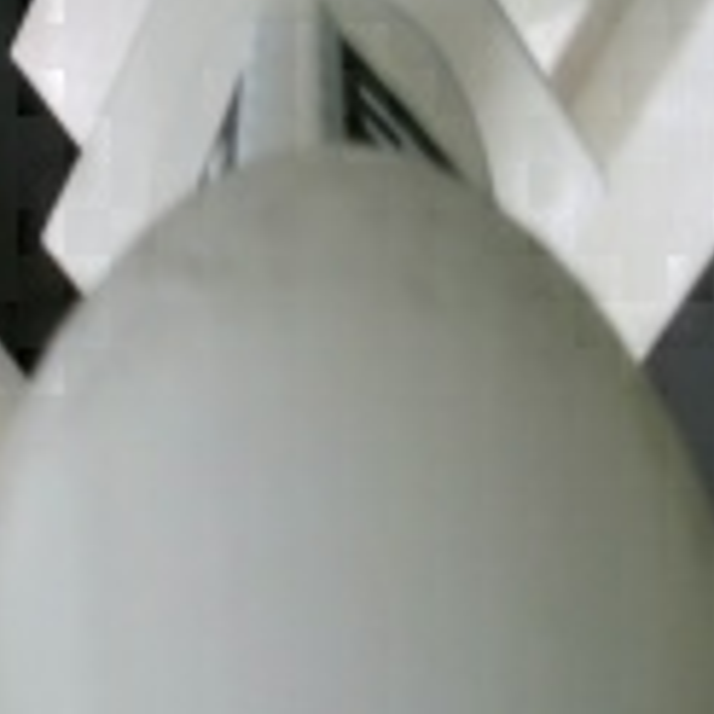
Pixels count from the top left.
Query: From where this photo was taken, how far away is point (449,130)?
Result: 11.7 cm
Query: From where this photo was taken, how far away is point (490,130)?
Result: 13.1 cm
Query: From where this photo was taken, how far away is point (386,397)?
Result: 5.5 cm
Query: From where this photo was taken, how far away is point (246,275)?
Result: 5.9 cm
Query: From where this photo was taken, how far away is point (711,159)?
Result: 16.2 cm
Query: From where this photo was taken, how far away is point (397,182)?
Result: 6.4 cm
